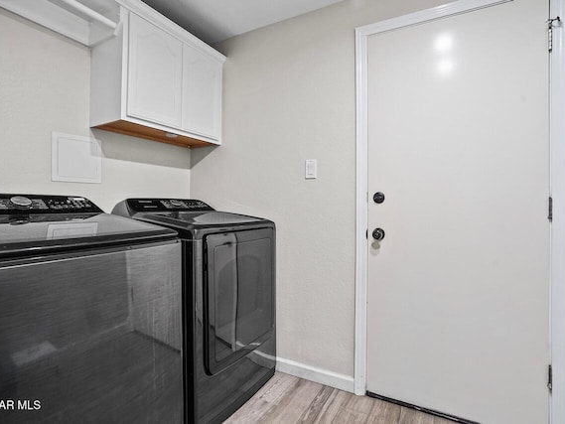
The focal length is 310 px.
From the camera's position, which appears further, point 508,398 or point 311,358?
point 311,358

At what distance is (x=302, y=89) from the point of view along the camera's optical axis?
2.04m

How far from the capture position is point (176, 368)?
4.57ft

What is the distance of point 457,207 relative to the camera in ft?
5.23

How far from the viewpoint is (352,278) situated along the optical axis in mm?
1881

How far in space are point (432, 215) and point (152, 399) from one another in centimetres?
157

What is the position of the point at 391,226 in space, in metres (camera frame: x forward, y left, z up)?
(1.76, -0.62, -0.09)

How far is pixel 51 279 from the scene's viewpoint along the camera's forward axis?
990mm

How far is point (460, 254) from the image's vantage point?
1.59m

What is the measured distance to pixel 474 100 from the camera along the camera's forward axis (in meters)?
1.55

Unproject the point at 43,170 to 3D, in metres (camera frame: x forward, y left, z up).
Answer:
(1.68, 1.27, 0.22)

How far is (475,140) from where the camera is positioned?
155 centimetres

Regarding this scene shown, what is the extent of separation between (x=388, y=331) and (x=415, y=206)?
2.40 ft

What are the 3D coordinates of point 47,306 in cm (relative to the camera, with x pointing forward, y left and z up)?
(98, 72, -29)

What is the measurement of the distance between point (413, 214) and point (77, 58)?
2.11 m

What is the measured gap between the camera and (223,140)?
237 centimetres

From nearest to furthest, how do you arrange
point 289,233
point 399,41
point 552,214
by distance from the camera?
1. point 552,214
2. point 399,41
3. point 289,233

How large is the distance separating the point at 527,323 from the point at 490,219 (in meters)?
0.51

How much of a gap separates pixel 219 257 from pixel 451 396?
141 cm

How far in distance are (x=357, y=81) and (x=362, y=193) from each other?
2.17 ft

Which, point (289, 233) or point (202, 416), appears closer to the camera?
point (202, 416)

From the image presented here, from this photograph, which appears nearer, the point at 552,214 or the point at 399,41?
the point at 552,214

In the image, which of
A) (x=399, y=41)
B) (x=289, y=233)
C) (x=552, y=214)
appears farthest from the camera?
(x=289, y=233)
